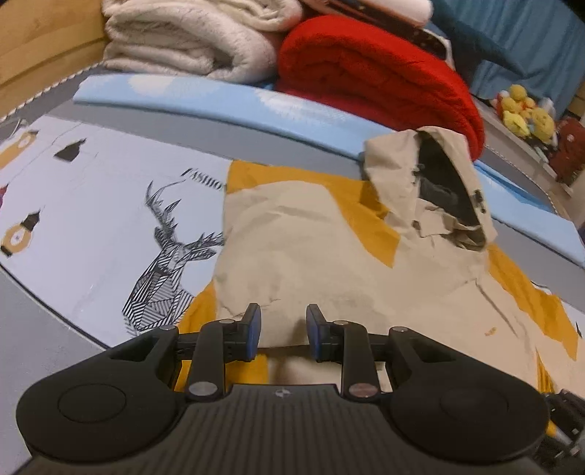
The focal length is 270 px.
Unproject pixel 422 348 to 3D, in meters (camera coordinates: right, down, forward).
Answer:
(0.047, 0.035, 0.081)

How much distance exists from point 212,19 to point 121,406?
687 millimetres

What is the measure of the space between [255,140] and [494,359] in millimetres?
507

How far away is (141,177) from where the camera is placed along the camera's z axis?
0.334m

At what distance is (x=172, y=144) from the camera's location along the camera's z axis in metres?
0.395

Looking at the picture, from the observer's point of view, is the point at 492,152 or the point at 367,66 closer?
the point at 367,66

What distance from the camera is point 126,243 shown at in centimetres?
26.9

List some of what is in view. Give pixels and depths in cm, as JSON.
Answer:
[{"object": "cream blanket", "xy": [190, 40], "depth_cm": 49.1}, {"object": "hood", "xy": [435, 190], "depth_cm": 40.9}, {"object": "red blanket", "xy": [379, 80], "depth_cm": 48.9}, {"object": "bed", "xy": [91, 190], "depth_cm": 30.0}]

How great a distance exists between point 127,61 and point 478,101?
64.79 inches

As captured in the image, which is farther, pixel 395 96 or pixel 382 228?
pixel 395 96

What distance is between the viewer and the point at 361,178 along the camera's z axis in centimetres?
45.2

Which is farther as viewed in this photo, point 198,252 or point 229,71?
point 229,71

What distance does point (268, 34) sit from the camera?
0.506m

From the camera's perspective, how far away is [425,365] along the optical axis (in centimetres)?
6.7

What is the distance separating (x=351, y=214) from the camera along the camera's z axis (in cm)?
33.6

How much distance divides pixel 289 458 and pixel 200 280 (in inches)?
9.58

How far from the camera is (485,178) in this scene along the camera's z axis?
577 millimetres

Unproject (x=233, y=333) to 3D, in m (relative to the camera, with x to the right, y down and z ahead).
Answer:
(-0.022, 0.035, 0.106)
